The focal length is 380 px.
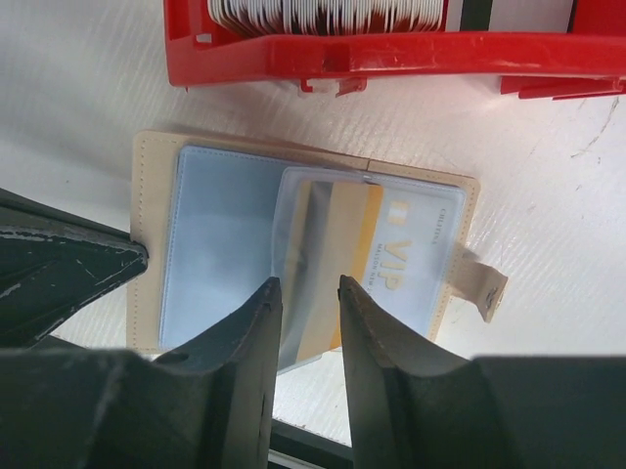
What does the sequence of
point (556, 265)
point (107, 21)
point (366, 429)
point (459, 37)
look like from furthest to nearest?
point (556, 265)
point (107, 21)
point (459, 37)
point (366, 429)

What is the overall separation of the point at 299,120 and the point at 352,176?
0.036m

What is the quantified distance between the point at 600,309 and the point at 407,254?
13.0 centimetres

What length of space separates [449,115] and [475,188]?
3.9 cm

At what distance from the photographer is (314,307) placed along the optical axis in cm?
19.0

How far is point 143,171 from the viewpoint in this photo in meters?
0.152

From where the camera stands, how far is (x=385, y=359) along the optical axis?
0.070 metres

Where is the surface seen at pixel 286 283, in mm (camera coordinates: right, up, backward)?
(-13, -23, -182)

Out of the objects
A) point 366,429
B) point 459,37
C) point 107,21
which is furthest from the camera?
point 107,21

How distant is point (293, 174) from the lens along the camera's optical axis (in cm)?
17.1

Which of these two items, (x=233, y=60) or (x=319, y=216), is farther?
(x=319, y=216)

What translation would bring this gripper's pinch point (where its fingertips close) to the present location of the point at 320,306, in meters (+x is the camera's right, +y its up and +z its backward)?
(0.005, -0.017, -0.042)

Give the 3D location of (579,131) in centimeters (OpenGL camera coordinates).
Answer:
(13.2, 5.2, -18.5)

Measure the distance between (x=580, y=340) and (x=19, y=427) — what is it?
0.275 metres

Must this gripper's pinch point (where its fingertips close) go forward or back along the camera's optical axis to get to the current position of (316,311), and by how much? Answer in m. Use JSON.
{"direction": "forward", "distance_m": 0.042}

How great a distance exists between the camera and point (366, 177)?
7.17 inches

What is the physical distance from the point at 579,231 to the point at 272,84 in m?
0.179

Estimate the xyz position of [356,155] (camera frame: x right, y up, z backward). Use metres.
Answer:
(0.021, 0.039, -0.182)

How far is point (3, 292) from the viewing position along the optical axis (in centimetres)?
11.3

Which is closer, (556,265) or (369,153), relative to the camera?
(369,153)

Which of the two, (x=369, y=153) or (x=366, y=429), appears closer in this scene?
(x=366, y=429)

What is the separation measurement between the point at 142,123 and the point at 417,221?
0.139 meters

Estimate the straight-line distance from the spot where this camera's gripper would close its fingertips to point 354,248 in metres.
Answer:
0.046

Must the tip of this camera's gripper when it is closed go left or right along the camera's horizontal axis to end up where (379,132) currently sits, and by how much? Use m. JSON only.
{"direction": "right", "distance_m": 0.033}

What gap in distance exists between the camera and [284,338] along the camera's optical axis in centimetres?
18.8

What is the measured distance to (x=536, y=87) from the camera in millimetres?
145

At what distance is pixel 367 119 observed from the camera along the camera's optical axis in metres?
0.178
